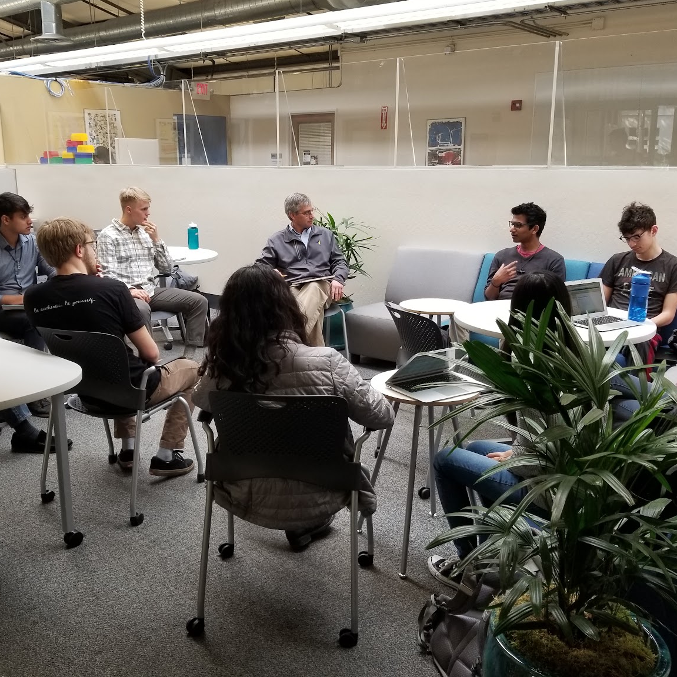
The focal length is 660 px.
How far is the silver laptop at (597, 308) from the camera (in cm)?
313.1
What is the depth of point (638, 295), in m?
3.13
